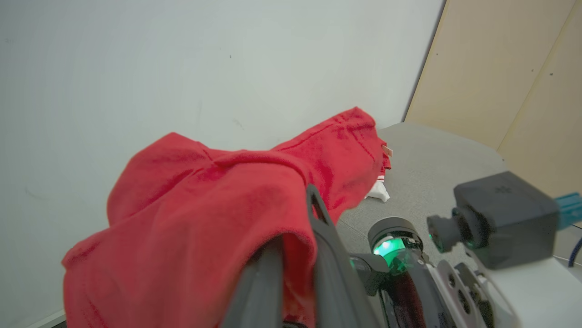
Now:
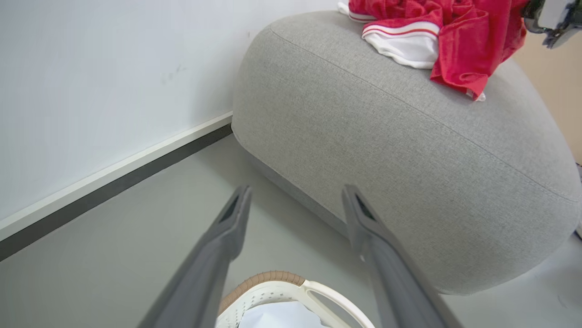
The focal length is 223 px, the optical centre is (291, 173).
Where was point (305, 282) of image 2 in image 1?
out of view
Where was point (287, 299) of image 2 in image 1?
out of view
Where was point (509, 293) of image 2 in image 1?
out of view
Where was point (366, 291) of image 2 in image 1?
out of view
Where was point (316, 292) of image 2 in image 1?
out of view
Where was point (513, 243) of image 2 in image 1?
out of view
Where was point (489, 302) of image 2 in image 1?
out of view
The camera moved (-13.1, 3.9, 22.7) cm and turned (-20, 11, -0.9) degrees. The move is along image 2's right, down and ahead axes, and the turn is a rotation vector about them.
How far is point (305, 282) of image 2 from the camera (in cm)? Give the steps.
Match in image 1: out of view, so can't triangulate
Depth ≈ 26.9 cm
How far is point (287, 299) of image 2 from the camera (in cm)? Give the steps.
Match in image 1: out of view, so can't triangulate
Depth ≈ 29.2 cm
